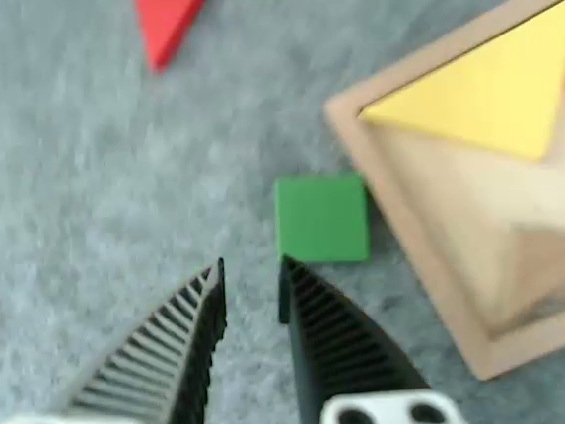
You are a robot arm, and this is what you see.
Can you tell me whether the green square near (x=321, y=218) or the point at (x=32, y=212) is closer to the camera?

the green square near (x=321, y=218)

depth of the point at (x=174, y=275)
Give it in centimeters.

~18.3 centimeters

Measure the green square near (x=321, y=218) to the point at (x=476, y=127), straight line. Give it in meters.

~0.064 meters

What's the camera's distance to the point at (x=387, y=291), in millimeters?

~168 millimeters

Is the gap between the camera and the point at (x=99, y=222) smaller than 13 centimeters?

no

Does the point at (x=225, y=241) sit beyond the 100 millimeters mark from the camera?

yes

